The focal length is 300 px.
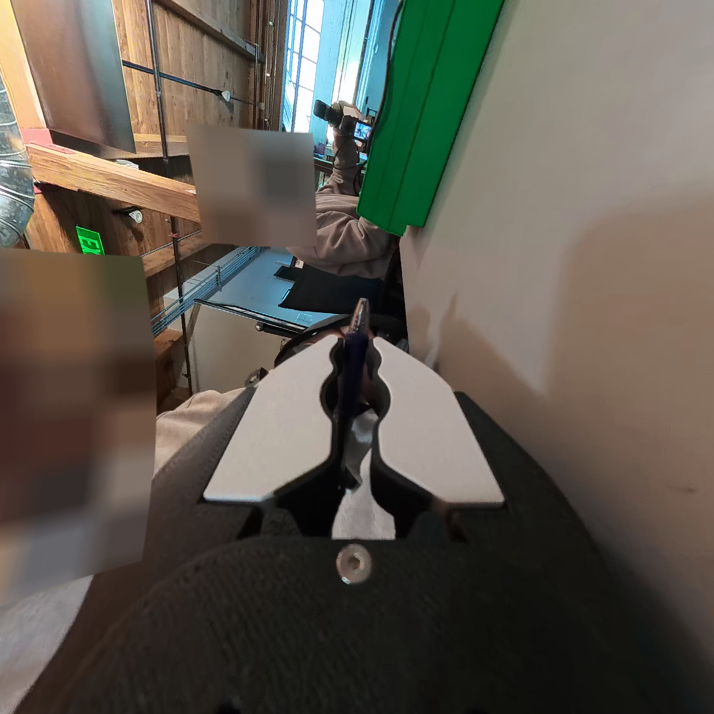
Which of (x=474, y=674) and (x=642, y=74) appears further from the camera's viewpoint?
(x=642, y=74)

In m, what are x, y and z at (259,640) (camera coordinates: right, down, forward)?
(-0.014, 0.040, 0.042)

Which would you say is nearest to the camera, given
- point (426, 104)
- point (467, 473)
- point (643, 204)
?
point (467, 473)

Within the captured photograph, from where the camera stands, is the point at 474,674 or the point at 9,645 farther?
the point at 9,645

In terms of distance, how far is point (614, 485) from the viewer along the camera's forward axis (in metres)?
0.078

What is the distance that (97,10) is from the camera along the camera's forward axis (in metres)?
1.561

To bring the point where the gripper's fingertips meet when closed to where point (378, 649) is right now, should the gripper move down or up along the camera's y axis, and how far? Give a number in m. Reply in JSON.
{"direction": "down", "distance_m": 0.048}

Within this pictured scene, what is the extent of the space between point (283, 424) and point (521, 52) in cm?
32.8

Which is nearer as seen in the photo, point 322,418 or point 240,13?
point 322,418

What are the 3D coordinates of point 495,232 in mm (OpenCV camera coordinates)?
(89, -80, 193)

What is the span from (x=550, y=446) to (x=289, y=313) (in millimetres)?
4969

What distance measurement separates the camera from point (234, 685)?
0.126 ft

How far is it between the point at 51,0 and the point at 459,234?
8.962ft

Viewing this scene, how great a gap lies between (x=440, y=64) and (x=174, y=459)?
47.4 centimetres

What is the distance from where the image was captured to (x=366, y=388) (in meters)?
0.219

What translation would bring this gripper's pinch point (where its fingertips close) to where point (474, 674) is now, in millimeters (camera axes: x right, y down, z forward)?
(16, 49, -106)

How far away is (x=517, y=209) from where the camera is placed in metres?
0.171

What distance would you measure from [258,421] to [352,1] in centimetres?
700.2

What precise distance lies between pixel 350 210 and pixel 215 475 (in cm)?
111.1

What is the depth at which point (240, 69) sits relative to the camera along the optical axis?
4.706m

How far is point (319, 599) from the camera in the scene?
4.6 centimetres

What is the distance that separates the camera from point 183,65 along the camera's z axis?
3574 millimetres

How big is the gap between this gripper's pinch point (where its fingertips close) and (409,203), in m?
0.361

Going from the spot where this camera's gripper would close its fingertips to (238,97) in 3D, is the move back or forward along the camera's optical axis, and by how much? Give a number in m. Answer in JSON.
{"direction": "forward", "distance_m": 4.745}

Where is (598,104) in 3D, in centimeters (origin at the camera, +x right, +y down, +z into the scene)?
(10.0, -10.5, 12.4)

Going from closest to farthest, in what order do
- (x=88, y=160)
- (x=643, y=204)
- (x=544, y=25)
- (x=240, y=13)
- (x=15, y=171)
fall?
(x=643, y=204) < (x=544, y=25) < (x=15, y=171) < (x=88, y=160) < (x=240, y=13)

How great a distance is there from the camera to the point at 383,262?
1.070m
